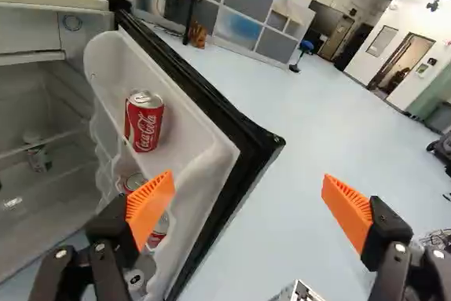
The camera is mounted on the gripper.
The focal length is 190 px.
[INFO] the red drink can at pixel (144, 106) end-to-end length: 0.108 metres
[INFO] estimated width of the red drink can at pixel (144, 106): 0.056 metres
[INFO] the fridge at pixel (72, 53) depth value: 0.453 metres
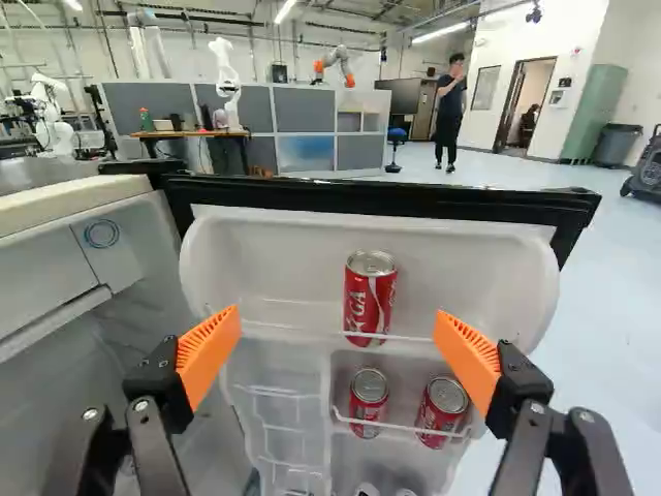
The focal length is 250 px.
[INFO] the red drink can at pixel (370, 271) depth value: 0.249 metres
